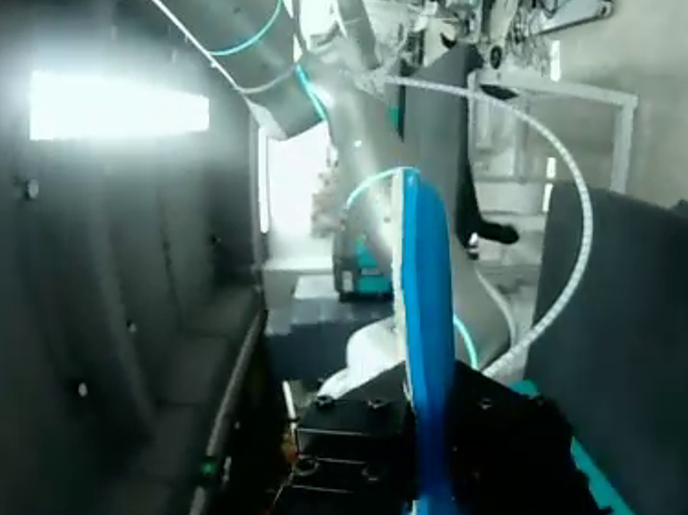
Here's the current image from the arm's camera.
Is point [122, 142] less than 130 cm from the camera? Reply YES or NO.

NO

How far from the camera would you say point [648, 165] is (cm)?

103.2 cm

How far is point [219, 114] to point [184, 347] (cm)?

269.5 cm

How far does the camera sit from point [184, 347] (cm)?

408.6 cm

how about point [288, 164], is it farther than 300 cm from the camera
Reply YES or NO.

YES

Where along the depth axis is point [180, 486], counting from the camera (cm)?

264.6 cm

